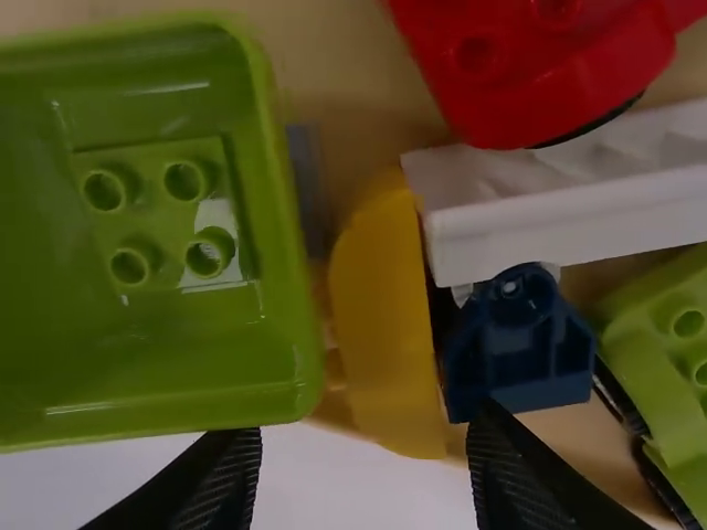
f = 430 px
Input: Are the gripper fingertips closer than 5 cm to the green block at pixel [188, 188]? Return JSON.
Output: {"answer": false}
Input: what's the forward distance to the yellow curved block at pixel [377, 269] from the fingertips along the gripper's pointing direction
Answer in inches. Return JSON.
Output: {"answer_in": 0.3}
